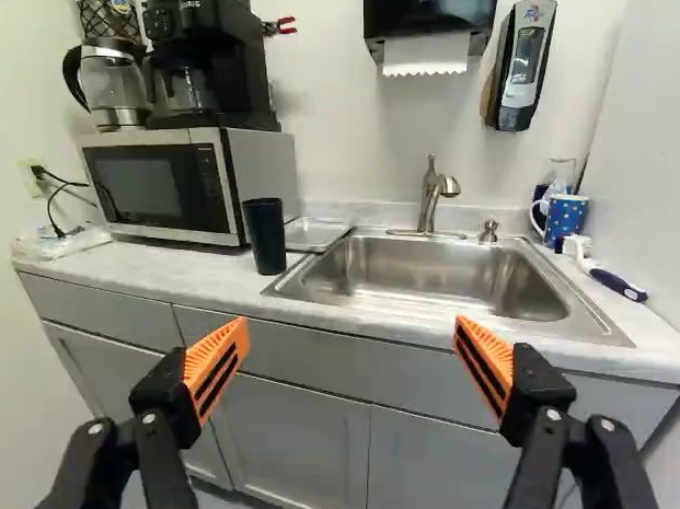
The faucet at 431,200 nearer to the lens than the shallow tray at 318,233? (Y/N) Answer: Y
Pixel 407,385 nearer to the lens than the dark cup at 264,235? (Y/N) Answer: Y
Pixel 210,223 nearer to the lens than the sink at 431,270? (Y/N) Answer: Y
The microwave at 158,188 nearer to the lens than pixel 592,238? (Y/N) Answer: N
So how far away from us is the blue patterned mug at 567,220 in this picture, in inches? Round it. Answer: About 27 inches
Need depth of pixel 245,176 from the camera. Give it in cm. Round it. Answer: About 71 centimetres
